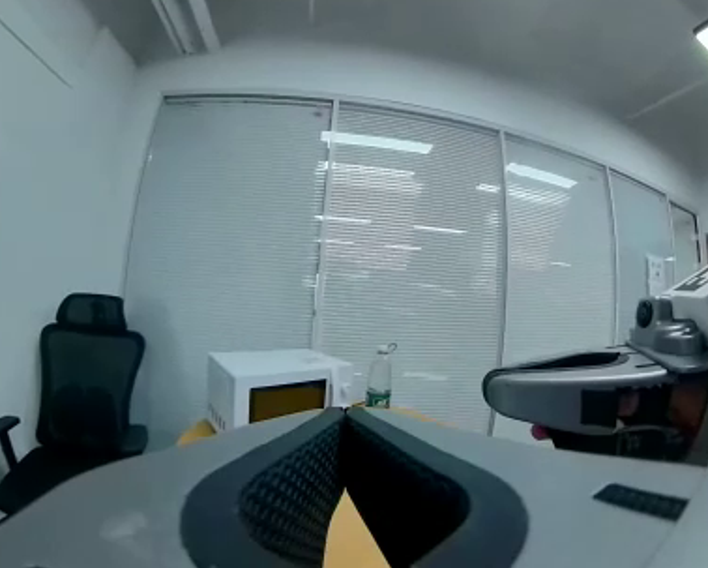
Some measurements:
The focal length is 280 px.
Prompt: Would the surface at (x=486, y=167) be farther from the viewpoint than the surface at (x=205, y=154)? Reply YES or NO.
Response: YES.

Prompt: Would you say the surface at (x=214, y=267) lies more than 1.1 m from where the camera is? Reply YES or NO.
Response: YES.

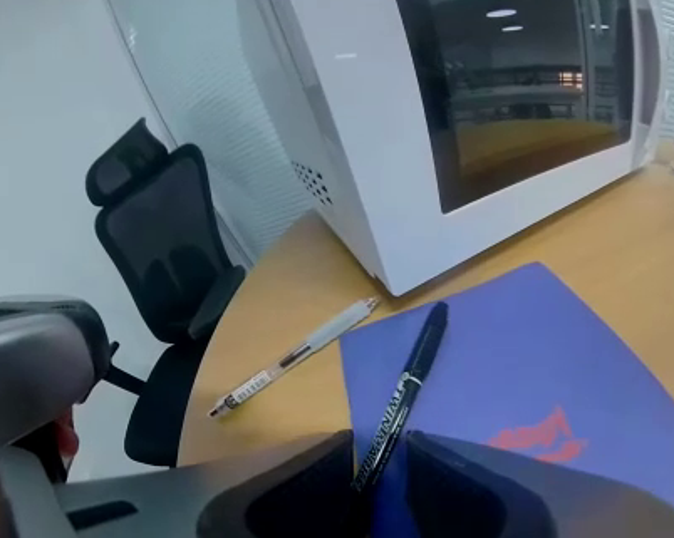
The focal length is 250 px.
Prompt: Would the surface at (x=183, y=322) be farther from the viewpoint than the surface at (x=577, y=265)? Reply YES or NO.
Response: YES.

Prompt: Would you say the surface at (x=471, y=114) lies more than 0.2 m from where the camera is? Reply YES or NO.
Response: NO.

